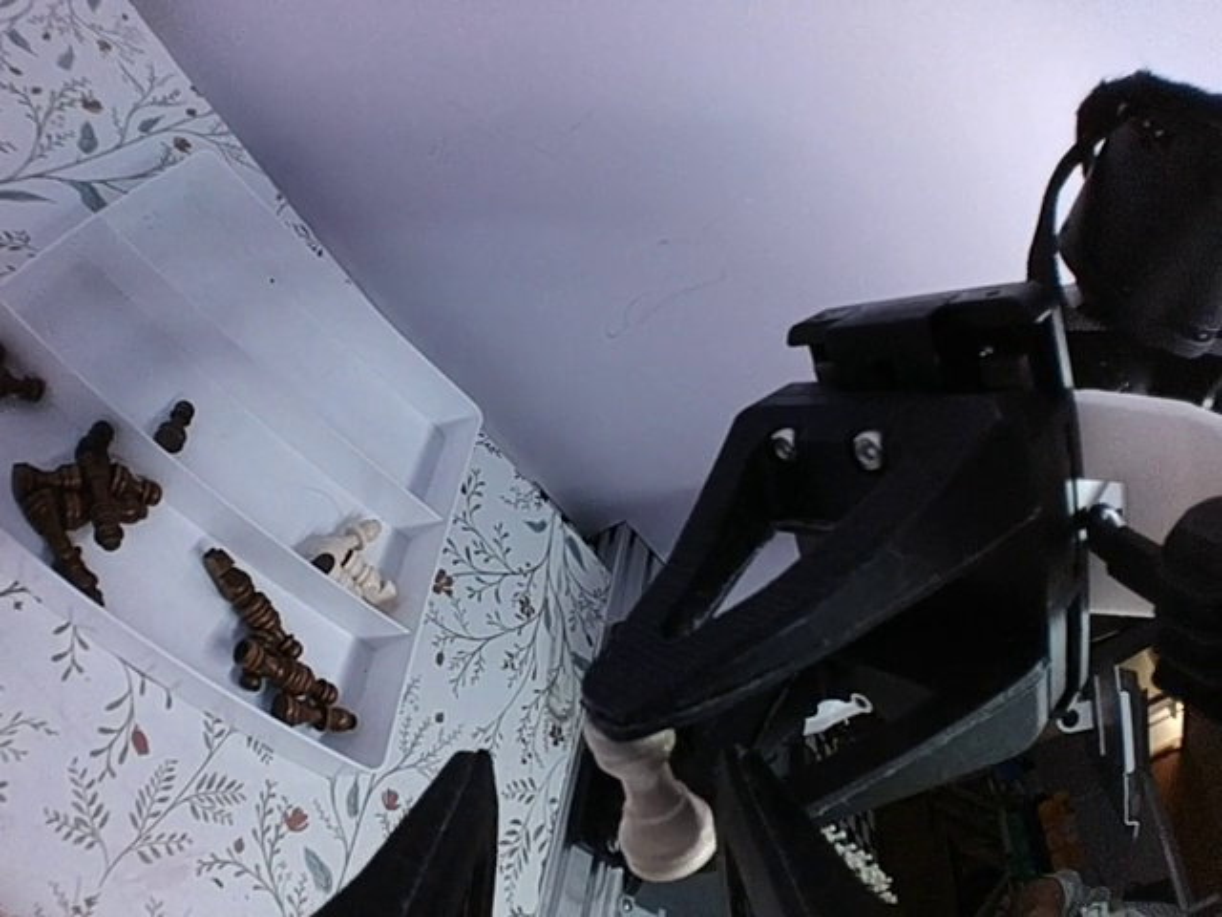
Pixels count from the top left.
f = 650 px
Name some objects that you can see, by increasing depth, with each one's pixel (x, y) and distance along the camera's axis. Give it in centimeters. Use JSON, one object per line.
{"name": "brown wooden chess piece", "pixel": [41, 507], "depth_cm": 19.2}
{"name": "brown wooden chess piece", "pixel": [92, 455], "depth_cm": 22.1}
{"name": "brown wooden chess piece", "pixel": [130, 512], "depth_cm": 23.2}
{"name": "brown wooden chess piece", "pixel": [125, 484], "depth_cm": 23.2}
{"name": "brown wooden chess piece", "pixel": [293, 711], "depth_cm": 25.2}
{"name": "brown wooden chess piece", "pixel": [170, 436], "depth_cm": 26.3}
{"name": "brown wooden chess piece", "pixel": [264, 623], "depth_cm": 26.3}
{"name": "white plastic tray", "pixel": [237, 369], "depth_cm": 30.7}

